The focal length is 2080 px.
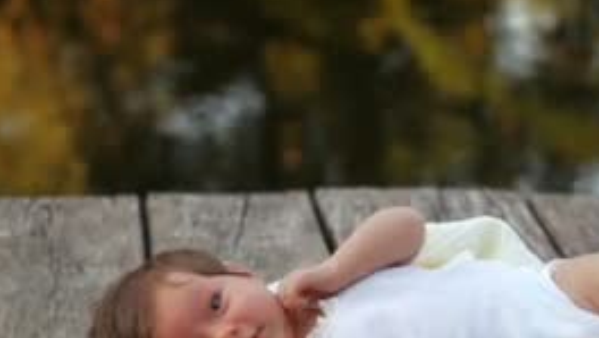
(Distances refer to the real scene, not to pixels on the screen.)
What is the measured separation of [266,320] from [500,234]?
58cm

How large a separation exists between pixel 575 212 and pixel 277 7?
5817 millimetres

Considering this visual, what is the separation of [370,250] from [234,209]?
3.27ft

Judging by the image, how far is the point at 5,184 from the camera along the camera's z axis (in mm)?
7512

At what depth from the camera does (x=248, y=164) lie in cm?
792

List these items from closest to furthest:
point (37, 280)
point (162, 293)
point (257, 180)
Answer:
point (162, 293)
point (37, 280)
point (257, 180)

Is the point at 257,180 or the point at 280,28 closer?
the point at 257,180

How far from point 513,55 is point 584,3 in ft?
2.30

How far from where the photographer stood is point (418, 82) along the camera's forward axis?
340 inches

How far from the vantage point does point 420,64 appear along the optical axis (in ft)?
29.0

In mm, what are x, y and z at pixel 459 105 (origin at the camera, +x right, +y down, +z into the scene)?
(645, -256, 8420)

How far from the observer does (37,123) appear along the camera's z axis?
27.0ft

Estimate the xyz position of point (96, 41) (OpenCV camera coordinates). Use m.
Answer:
(-0.88, -0.55, 9.07)

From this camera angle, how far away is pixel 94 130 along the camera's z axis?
318 inches

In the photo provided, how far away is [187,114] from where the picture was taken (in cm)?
832

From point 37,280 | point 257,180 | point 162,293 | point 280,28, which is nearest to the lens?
point 162,293

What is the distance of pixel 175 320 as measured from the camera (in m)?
2.54

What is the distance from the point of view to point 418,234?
279cm

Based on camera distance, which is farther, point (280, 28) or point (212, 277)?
point (280, 28)

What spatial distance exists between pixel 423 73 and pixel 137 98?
1222 mm

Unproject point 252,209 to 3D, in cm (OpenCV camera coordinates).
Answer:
(-8, 7, 369)

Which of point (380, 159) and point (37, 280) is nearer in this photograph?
point (37, 280)

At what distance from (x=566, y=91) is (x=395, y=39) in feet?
2.87
